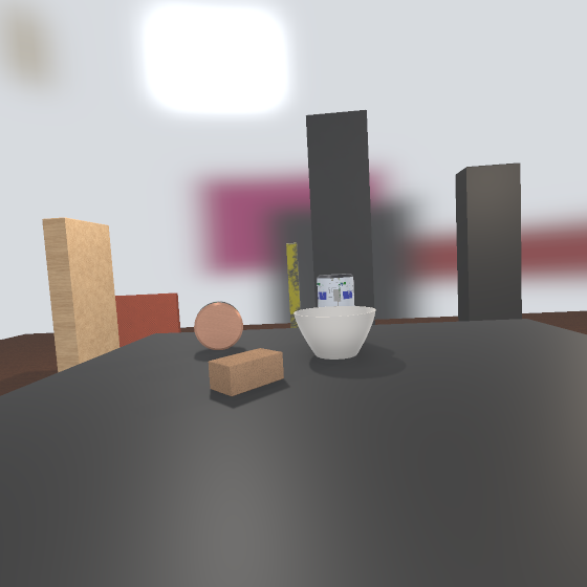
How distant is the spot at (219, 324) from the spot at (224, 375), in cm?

23.9

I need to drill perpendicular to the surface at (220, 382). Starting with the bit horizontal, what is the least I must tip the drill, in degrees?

0

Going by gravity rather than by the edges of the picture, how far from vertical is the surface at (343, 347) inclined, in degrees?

29

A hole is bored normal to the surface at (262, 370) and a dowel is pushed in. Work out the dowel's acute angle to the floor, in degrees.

0

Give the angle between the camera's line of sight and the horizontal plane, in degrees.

4

